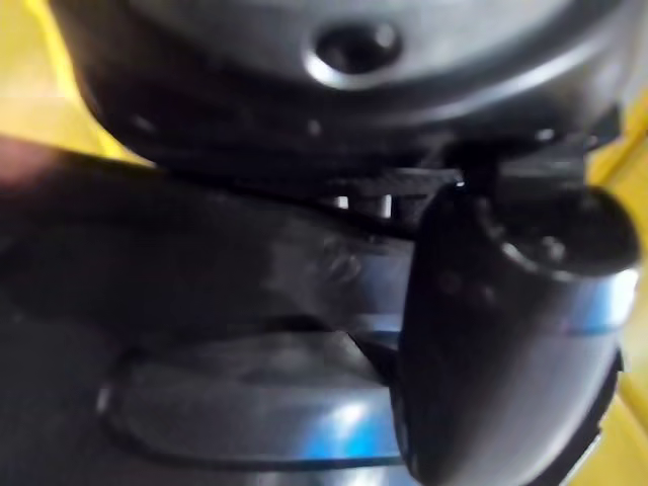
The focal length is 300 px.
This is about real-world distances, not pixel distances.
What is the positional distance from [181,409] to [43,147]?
0.07 meters

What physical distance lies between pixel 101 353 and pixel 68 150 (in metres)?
0.05

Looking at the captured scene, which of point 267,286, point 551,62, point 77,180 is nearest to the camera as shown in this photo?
point 551,62

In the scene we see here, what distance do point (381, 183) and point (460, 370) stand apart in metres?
0.04

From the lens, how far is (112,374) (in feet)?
0.27

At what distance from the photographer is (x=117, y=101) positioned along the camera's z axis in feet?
0.17

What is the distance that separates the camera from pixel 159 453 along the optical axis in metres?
0.09

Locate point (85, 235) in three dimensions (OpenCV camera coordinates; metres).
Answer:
(-0.059, -0.005, 0.071)

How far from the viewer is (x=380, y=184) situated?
7.4 centimetres

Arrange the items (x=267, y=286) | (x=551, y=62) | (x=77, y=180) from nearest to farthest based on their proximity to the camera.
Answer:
(x=551, y=62) → (x=77, y=180) → (x=267, y=286)

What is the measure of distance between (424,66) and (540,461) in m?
0.08

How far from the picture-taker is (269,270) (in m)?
0.09

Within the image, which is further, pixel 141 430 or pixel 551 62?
pixel 141 430

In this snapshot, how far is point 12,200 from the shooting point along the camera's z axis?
0.206 feet

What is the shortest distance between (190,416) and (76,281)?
0.05 metres

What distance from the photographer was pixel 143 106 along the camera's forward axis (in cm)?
5.1

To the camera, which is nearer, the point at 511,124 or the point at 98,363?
the point at 511,124

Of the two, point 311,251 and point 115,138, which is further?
point 311,251

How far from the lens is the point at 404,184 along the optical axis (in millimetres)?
75

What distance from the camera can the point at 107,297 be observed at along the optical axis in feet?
0.25

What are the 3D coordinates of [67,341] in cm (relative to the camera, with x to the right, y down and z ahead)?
(-6.8, 2.1, 7.6)

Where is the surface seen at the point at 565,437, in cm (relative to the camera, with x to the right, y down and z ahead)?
(4.6, 3.6, 6.0)

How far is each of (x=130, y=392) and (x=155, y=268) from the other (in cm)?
3.7
